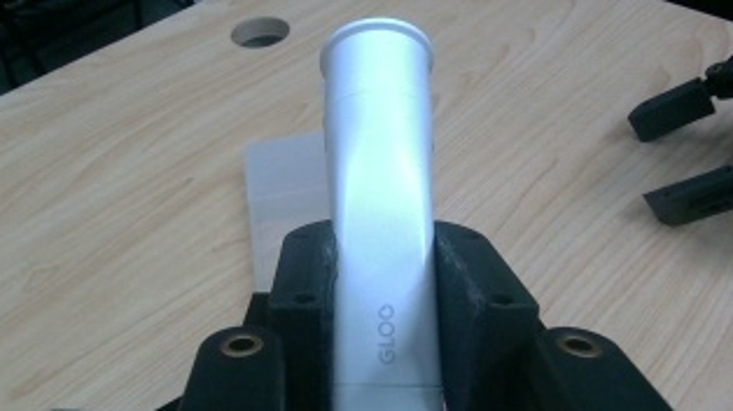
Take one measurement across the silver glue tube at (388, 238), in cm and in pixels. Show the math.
True span ≈ 1.9 cm
Opposite edges: (338, 240), (433, 238)
Span in the image = √((433 − 338)² + (240 − 238)²) = 95 px
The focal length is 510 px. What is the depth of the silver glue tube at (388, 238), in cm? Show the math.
Depth = focal length × true span / span in the image = 510 × 1.9 / 95 = 10.2 cm
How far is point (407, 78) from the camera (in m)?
0.119
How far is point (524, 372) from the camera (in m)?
0.076
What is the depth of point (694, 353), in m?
0.225
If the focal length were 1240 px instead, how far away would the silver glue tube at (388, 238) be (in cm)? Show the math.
Depth = focal length × true span / span in the image = 1240 × 1.9 / 95 = 24.8 cm
